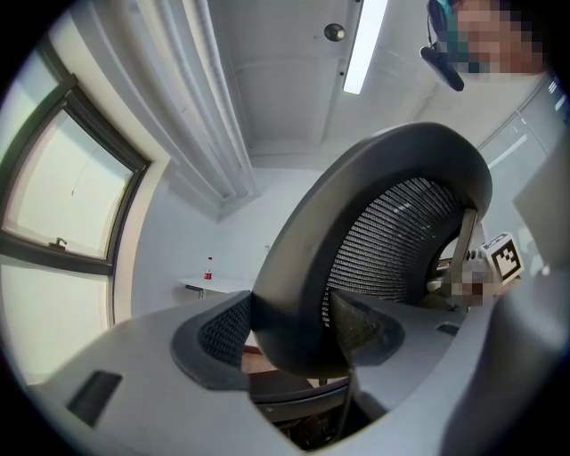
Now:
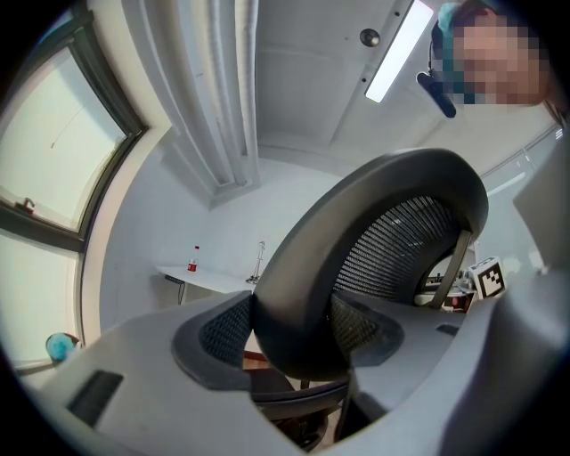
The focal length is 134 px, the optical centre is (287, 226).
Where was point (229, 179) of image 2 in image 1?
[231, 193]
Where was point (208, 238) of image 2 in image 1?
[219, 248]
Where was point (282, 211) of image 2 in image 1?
[284, 215]
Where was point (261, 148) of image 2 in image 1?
[257, 158]
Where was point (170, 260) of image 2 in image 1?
[188, 272]
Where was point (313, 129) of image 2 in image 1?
[303, 131]
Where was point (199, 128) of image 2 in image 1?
[195, 154]
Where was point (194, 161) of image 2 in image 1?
[197, 183]
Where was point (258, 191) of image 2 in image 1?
[259, 200]
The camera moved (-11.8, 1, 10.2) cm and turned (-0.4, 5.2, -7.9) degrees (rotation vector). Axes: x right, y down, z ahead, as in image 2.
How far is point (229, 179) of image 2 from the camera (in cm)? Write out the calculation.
Same point in image 1: (231, 193)
Lens distortion: small
Corrected for the turn = (231, 193) rotated by (0.4, -5.2, 7.9) degrees = (221, 182)
Disparity in x = 221 - 229 = -8 px, too small to triangulate
Depth ~ 158.5 cm
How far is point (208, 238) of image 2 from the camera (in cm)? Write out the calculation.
Same point in image 1: (219, 248)
Lens distortion: too large to triangulate
Depth ~ 139.8 cm
